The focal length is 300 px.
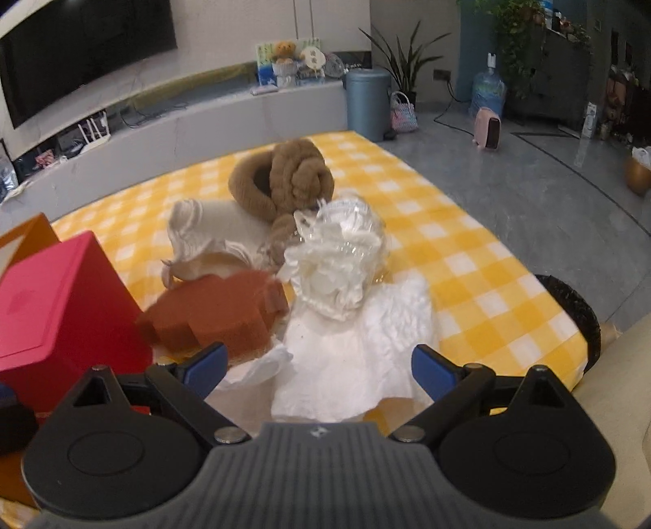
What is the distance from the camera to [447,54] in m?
1.660

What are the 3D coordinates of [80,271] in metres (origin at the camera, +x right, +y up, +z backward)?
(-0.155, 0.002, -0.151)

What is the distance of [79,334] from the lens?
0.439ft

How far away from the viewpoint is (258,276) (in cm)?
22.0

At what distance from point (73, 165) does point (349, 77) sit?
1580 millimetres

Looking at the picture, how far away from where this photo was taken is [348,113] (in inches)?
59.37

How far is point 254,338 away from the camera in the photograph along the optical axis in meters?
0.189

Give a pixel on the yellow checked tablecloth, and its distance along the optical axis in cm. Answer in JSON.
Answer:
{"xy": [467, 252], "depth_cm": 29.4}

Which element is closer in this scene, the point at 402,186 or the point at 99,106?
the point at 402,186

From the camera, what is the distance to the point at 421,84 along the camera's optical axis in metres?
1.797

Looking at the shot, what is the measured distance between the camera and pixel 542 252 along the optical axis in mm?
856

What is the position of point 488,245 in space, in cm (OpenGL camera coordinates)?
(18.4, 3.2, -30.0)

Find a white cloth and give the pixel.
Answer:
(358, 346)

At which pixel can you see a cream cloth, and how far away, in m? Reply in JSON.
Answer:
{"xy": [212, 232], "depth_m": 0.249}

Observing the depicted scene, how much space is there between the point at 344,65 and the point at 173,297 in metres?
1.864

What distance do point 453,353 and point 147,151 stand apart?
1.691 meters

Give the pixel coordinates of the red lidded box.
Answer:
[53,305]

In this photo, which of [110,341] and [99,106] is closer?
[110,341]

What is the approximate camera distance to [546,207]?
41.29 inches

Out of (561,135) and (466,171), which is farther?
(561,135)

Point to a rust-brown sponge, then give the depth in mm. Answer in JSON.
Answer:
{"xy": [219, 313], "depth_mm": 198}

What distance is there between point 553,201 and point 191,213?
1.486 m
